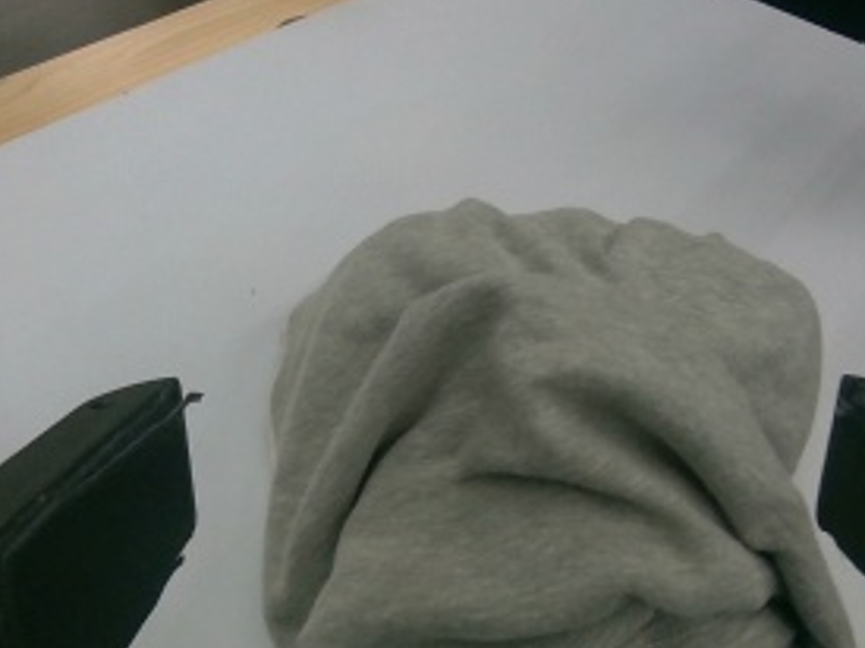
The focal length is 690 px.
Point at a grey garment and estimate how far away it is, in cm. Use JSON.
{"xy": [542, 542], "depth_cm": 14.2}
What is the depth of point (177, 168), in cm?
35.1
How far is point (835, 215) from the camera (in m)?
0.356
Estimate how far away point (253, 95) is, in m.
0.392
